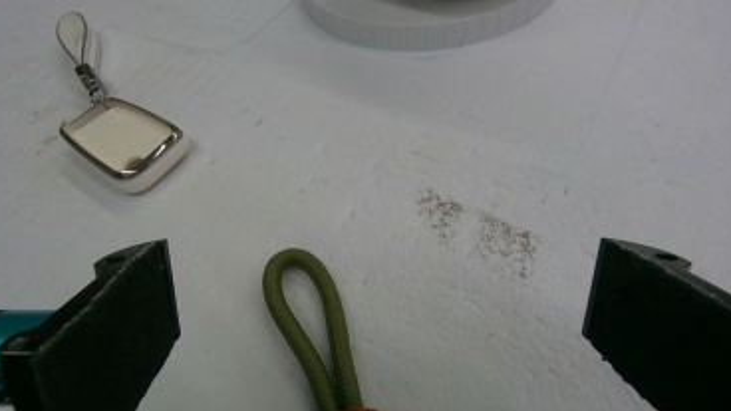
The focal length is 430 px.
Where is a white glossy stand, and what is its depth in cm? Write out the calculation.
Position in the image: (408, 24)
Endpoints: (320, 25), (521, 25)
Size in pixels = 521 - 320 = 201 px
Real size ≈ 11.5 cm
Distance = focal length * real size / size in pixels = 430 * 11.5 / 201 = 24.6 cm
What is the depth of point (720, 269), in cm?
14.7
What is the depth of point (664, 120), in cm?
18.6
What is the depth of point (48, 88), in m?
0.273
